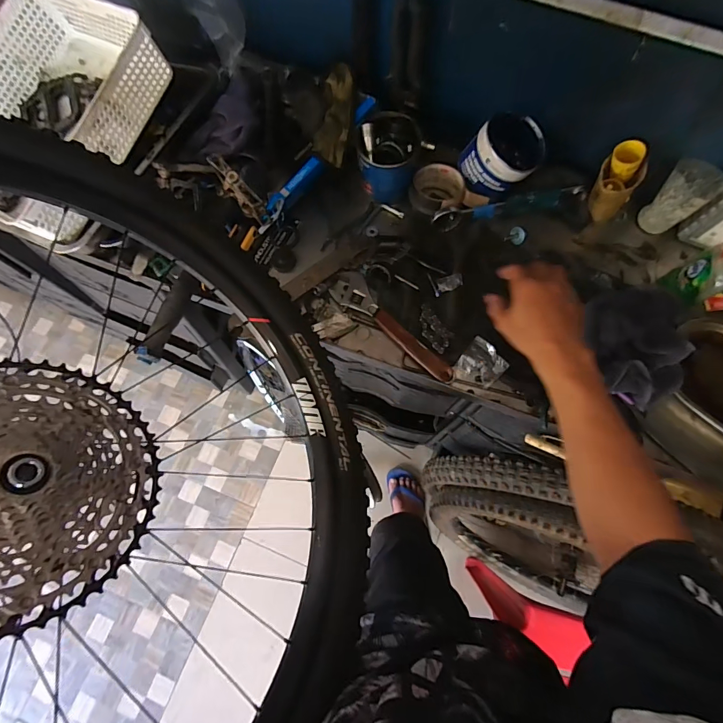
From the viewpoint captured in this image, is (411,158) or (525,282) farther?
(411,158)

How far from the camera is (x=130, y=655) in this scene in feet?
3.967

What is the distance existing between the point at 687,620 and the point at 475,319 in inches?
16.26

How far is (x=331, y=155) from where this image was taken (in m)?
0.614

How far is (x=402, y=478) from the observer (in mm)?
1331

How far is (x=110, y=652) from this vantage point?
1.206m

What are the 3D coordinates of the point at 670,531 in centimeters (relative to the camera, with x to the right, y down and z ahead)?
(26.9, 14.8, 35.0)

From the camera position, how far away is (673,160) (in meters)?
0.577

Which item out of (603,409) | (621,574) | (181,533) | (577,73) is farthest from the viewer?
(181,533)

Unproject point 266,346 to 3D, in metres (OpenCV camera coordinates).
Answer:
(-0.128, -0.020, 0.539)

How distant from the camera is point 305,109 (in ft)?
2.119

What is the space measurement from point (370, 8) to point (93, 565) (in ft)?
2.348

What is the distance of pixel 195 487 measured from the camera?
4.464 ft

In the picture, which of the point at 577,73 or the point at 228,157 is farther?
the point at 228,157

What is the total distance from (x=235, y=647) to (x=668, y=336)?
4.676 ft

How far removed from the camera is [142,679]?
3.913 ft

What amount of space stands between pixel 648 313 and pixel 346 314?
1.404 feet

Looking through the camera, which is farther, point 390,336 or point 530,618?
point 530,618

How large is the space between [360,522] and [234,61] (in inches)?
28.63

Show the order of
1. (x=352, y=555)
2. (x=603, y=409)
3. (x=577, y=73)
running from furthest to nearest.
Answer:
(x=577, y=73)
(x=352, y=555)
(x=603, y=409)

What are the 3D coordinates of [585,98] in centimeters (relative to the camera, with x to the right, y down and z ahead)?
(30.9, -36.2, 55.3)

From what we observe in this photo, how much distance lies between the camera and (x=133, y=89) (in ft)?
1.806

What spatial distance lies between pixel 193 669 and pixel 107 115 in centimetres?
144.2
